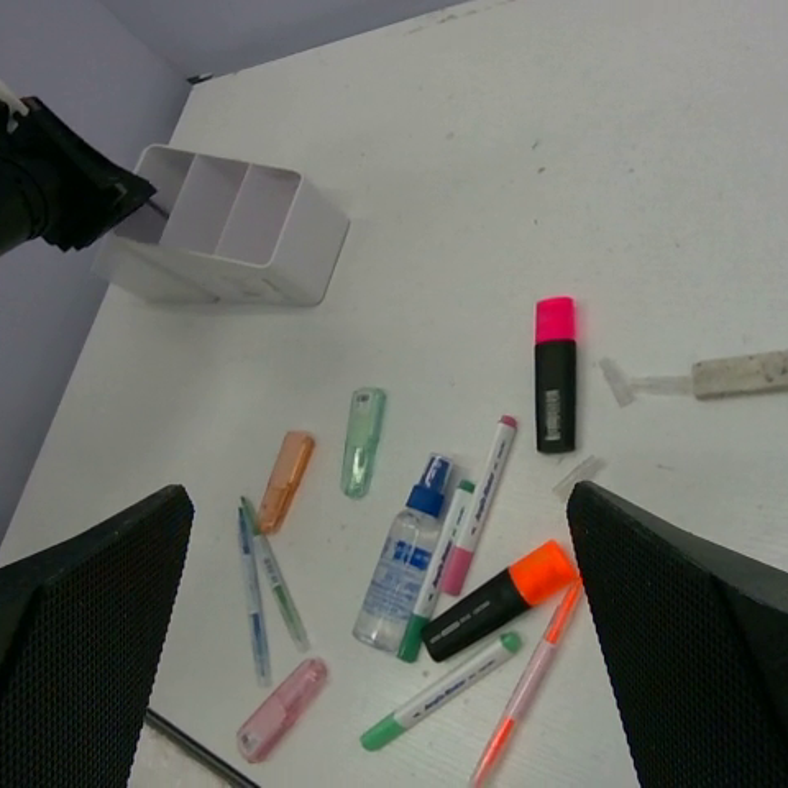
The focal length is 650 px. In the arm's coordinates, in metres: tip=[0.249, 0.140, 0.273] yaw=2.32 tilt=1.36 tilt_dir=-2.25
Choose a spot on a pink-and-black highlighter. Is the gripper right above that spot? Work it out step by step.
Pink-and-black highlighter: at (557, 312)
Where the gripper would land: (658, 607)
Gap right in the image: about -0.027 m
Gap up in the image: about 0.188 m
Image right, in the arm's axes = (cos(yaw), sin(yaw)) = (cos(2.32), sin(2.32)) = (-0.681, 0.732)
Image up, in the arm's axes = (-sin(yaw), cos(yaw)) = (-0.732, -0.681)
Move = gap right * image right + gap up * image up = -0.027 * (-0.681, 0.732) + 0.188 * (-0.732, -0.681) = (-0.119, -0.148) m
Target = tip + move = (0.249, 0.140) + (-0.119, -0.148) = (0.130, -0.008) m
Distance to move = sqrt((-0.119)^2 + (-0.148)^2) = 0.190 m
Lined up (within 0.02 m)? 0.190 >= 0.02, so no
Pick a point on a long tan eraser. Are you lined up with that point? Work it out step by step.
Long tan eraser: at (764, 373)
Where the gripper would land: (658, 607)
Gap right in the image: about 0.077 m
Gap up in the image: about 0.114 m
Image right, in the arm's axes = (cos(yaw), sin(yaw)) = (cos(2.32), sin(2.32)) = (-0.681, 0.732)
Image up, in the arm's axes = (-sin(yaw), cos(yaw)) = (-0.732, -0.681)
Move = gap right * image right + gap up * image up = 0.077 * (-0.681, 0.732) + 0.114 * (-0.732, -0.681) = (-0.136, -0.021) m
Target = tip + move = (0.249, 0.140) + (-0.136, -0.021) = (0.113, 0.119) m
Distance to move = sqrt((-0.136)^2 + (-0.021)^2) = 0.138 m
Lined up (within 0.02 m)? 0.138 >= 0.02, so no
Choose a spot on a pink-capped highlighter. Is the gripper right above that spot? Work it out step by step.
Pink-capped highlighter: at (286, 705)
Where the gripper would land: (658, 607)
Gap right in the image: about -0.252 m
Gap up in the image: about -0.047 m
Image right, in the arm's axes = (cos(yaw), sin(yaw)) = (cos(2.32), sin(2.32)) = (-0.681, 0.732)
Image up, in the arm's axes = (-sin(yaw), cos(yaw)) = (-0.732, -0.681)
Move = gap right * image right + gap up * image up = -0.252 * (-0.681, 0.732) + (-0.047) * (-0.732, -0.681) = (0.206, -0.152) m
Target = tip + move = (0.249, 0.140) + (0.206, -0.152) = (0.455, -0.012) m
Distance to move = sqrt(0.206^2 + (-0.152)^2) = 0.256 m
Lined up (within 0.02 m)? 0.256 >= 0.02, so no
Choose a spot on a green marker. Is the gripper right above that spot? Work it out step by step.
Green marker: at (501, 649)
Where the gripper would land: (658, 607)
Gap right in the image: about -0.089 m
Gap up in the image: about -0.017 m
Image right, in the arm's axes = (cos(yaw), sin(yaw)) = (cos(2.32), sin(2.32)) = (-0.681, 0.732)
Image up, in the arm's axes = (-sin(yaw), cos(yaw)) = (-0.732, -0.681)
Move = gap right * image right + gap up * image up = -0.089 * (-0.681, 0.732) + (-0.017) * (-0.732, -0.681) = (0.073, -0.054) m
Target = tip + move = (0.249, 0.140) + (0.073, -0.054) = (0.322, 0.086) m
Distance to move = sqrt(0.073^2 + (-0.054)^2) = 0.091 m
Lined up (within 0.02 m)? 0.091 >= 0.02, so no
